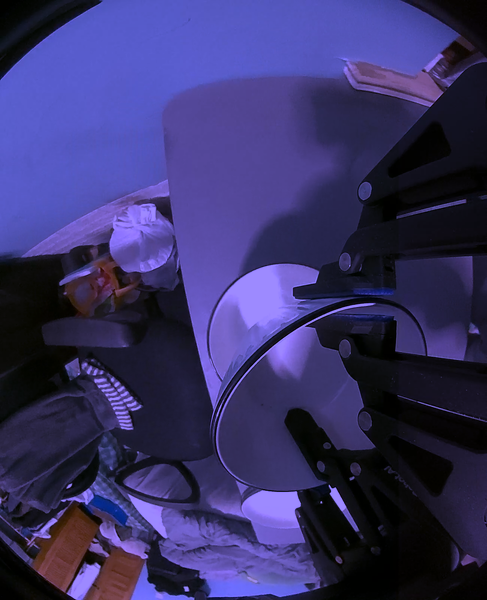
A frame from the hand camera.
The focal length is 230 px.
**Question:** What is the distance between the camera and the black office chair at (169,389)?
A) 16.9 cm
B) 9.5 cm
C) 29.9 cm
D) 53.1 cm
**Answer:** D

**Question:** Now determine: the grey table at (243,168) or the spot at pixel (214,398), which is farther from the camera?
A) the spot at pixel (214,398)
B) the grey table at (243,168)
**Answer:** A

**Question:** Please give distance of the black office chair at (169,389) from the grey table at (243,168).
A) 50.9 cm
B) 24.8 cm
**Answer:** A

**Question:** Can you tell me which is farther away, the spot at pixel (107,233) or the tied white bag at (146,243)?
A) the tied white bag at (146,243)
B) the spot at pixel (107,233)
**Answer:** B

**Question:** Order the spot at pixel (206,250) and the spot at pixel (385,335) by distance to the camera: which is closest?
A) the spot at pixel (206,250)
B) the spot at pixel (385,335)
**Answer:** B

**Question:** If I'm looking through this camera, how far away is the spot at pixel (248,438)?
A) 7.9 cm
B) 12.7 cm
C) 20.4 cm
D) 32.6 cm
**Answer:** B

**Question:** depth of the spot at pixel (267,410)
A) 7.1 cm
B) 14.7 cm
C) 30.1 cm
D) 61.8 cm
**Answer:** B

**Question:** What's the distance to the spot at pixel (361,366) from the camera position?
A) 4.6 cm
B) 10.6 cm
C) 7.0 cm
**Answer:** C

